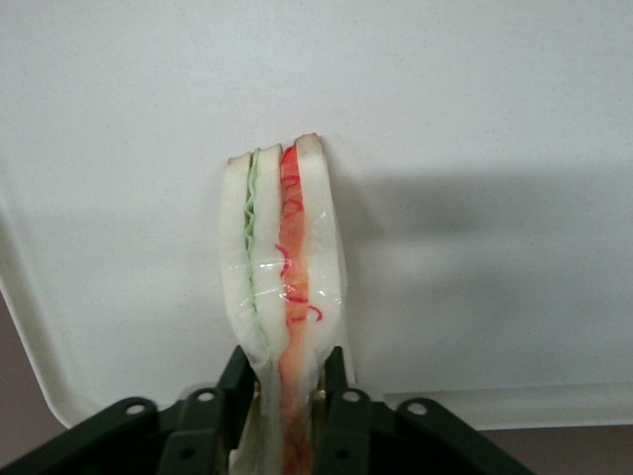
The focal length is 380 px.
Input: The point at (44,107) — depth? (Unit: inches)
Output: 7.6 inches
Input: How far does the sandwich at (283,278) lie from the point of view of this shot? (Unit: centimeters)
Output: 14.7 centimeters
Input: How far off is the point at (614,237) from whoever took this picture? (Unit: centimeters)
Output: 18.6 centimeters
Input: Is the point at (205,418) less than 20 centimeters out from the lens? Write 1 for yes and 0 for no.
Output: 1
